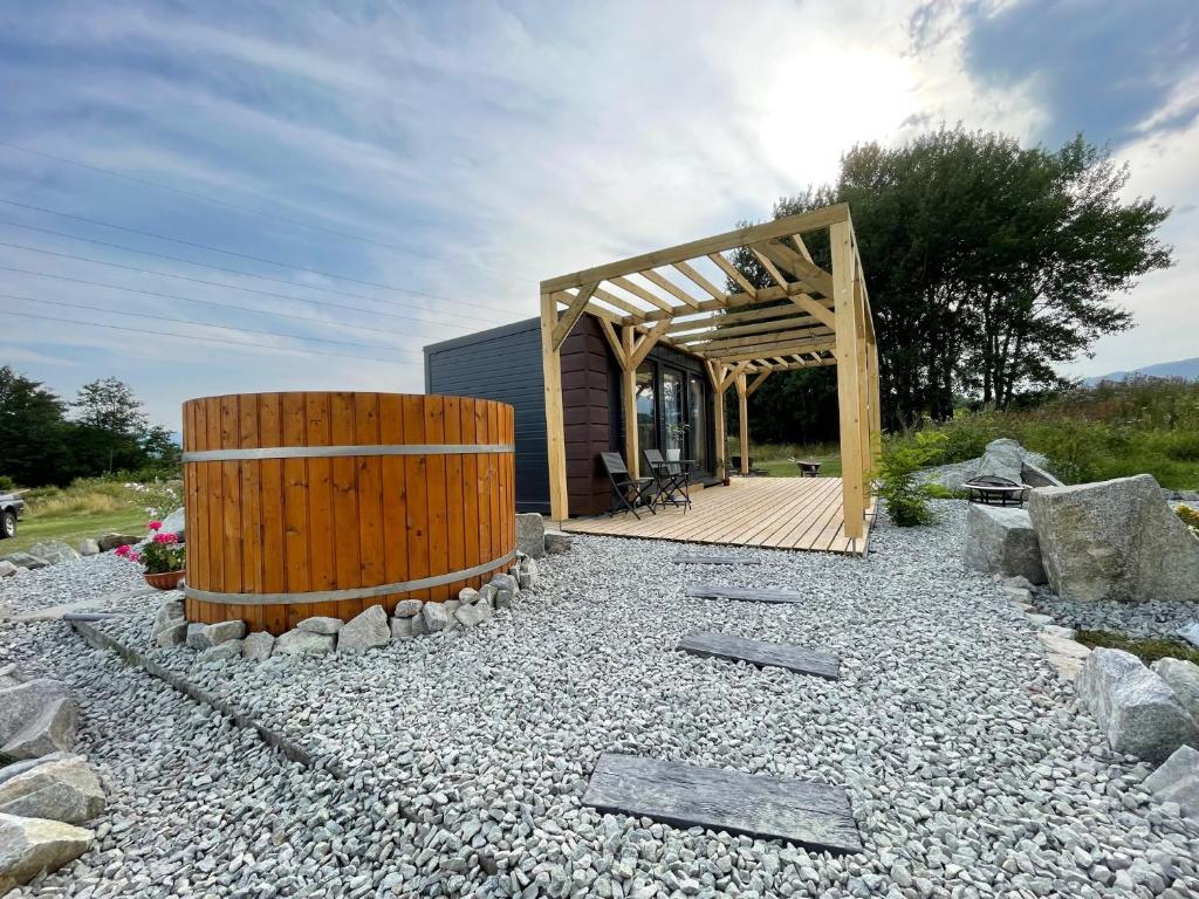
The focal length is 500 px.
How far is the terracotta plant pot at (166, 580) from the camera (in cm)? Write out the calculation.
Endpoints: (144, 578), (184, 575)
Actual size: about 27.4 cm
Size in pixels = sqrt((184 - 144)^2 + (578 - 575)^2) = 40 px
Distance = focal length * actual size / size in pixels = 500 * 27.4 / 40 = 342.5 cm
